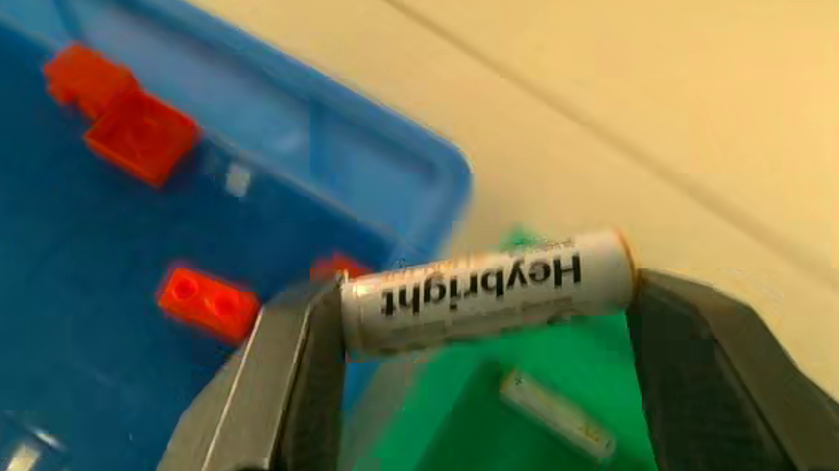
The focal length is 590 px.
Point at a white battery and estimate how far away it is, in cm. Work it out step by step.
Location: (485, 295)
Edges: (344, 321), (634, 266)
Size in pixels = sqrt((634 - 344)^2 + (321 - 266)^2) = 295 px
Actual size ≈ 4.6 cm
Distance = focal length * actual size / size in pixels = 590 * 4.6 / 295 = 9.2 cm
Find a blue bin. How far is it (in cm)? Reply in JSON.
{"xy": [64, 378], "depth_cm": 20.0}
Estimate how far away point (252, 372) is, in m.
0.069
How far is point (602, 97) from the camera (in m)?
0.288
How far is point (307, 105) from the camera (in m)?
0.202
